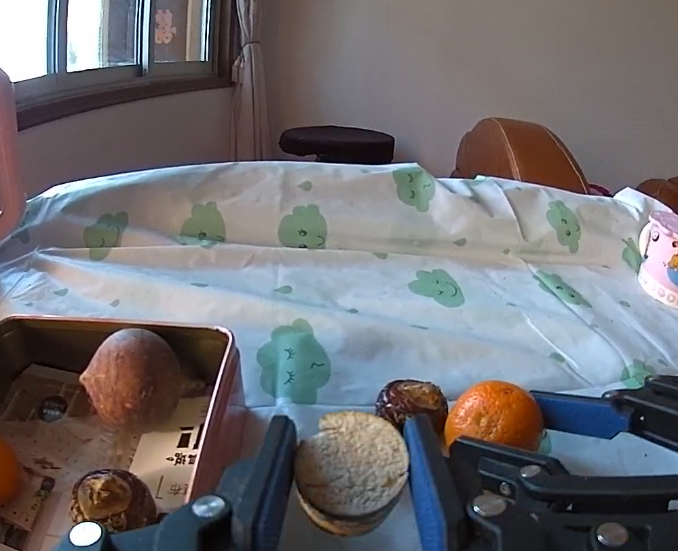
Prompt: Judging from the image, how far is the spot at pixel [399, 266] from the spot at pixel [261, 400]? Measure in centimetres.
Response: Just about 19.1 centimetres.

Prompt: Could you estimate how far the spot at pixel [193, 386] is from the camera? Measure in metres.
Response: The camera is 0.203 metres from the spot at pixel [193, 386].

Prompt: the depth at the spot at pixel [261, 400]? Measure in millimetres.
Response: Maybe 209 millimetres.

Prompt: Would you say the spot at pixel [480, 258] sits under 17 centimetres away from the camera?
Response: nope

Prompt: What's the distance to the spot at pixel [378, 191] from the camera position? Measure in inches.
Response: It's about 15.8 inches away.

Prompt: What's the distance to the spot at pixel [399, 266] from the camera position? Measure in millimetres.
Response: Approximately 358 millimetres.

